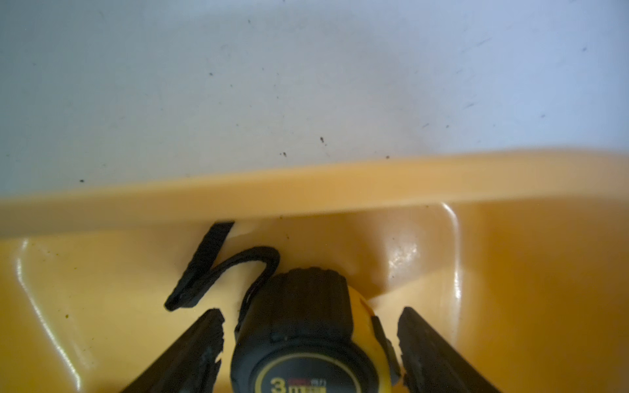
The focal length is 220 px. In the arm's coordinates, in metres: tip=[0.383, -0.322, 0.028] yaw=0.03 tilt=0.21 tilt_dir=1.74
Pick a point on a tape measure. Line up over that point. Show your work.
Tape measure: pixel (306, 333)
Spot straight below the gripper: (310, 318)
Gap right in the picture ≈ -0.001 m
Gap up in the picture ≈ 0.015 m (as if seen from straight overhead; perspective puts the point's pixel below the landing spot)
Picture right, in the arm's axes = (cos(yaw), sin(yaw)) = (cos(0.03), sin(0.03)) = (1.000, 0.030)
Picture up, in the arm's axes = (-sin(yaw), cos(yaw)) = (-0.030, 1.000)
Move = gap right × picture right + gap up × picture up = -0.001 × (1.000, 0.030) + 0.015 × (-0.030, 1.000) = (-0.001, 0.015) m
Goal = tip + move = (0.383, -0.322) + (-0.001, 0.015) = (0.382, -0.307) m
Length of the move = √((-0.001)² + 0.015²) = 0.015 m
Lined up already (within 0.02 m)? 0.015 < 0.02, so yes
